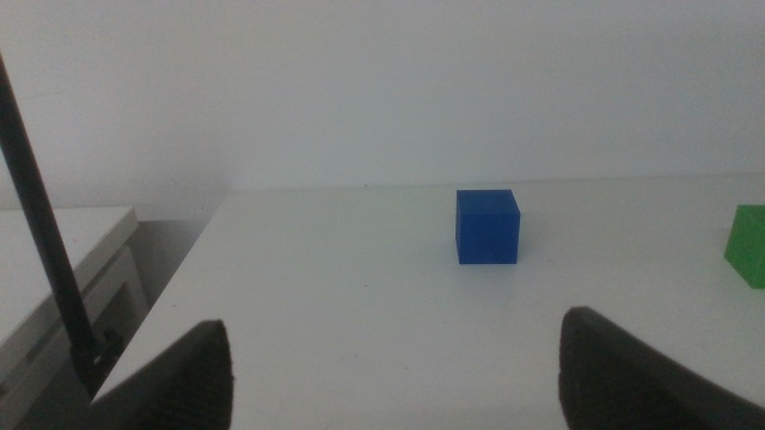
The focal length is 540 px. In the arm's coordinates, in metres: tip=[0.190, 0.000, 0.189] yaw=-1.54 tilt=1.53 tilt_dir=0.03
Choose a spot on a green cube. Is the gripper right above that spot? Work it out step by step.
Green cube: pixel (745, 252)
Where the gripper would land: below the image
Gap right in the image ≈ 0.281 m
Gap up in the image ≈ 0.284 m
Image right, in the arm's axes = (cos(yaw), sin(yaw)) = (cos(-1.54), sin(-1.54)) = (0.031, -1.000)
Image up, in the arm's axes = (-sin(yaw), cos(yaw)) = (1.000, 0.031)
Move = gap right × image right + gap up × image up = 0.281 × (0.031, -1.000) + 0.284 × (1.000, 0.031) = (0.293, -0.272) m
Target = tip + move = (0.190, 0.000) + (0.293, -0.272) = (0.483, -0.272) m
Length of the move = √(0.293² + (-0.272)²) = 0.400 m
Lined up (within 0.02 m)? 0.400 ≥ 0.02, so no
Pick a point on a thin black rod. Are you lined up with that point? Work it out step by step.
Thin black rod: pixel (14, 141)
Where the gripper would land: below the image
Gap right in the image ≈ -0.275 m
Gap up in the image ≈ 0.293 m
Image right, in the arm's axes = (cos(yaw), sin(yaw)) = (cos(-1.54), sin(-1.54)) = (0.031, -1.000)
Image up, in the arm's axes = (-sin(yaw), cos(yaw)) = (1.000, 0.031)
Move = gap right × image right + gap up × image up = -0.275 × (0.031, -1.000) + 0.293 × (1.000, 0.031) = (0.284, 0.284) m
Target = tip + move = (0.190, 0.000) + (0.284, 0.284) = (0.474, 0.284) m
Length of the move = √(0.284² + 0.284²) = 0.402 m
Lined up (within 0.02 m)? 0.402 ≥ 0.02, so no
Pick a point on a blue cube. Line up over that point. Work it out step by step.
Blue cube: pixel (487, 207)
Where the gripper would land: below the image
Gap right in the image ≈ 0.082 m
Gap up in the image ≈ 0.336 m
Image right, in the arm's axes = (cos(yaw), sin(yaw)) = (cos(-1.54), sin(-1.54)) = (0.031, -1.000)
Image up, in the arm's axes = (-sin(yaw), cos(yaw)) = (1.000, 0.031)
Move = gap right × image right + gap up × image up = 0.082 × (0.031, -1.000) + 0.336 × (1.000, 0.031) = (0.339, -0.072) m
Target = tip + move = (0.190, 0.000) + (0.339, -0.072) = (0.529, -0.072) m
Length of the move = √(0.339² + (-0.072)²) = 0.347 m
Lined up to begin with (within 0.02 m)? 0.347 ≥ 0.02, so no
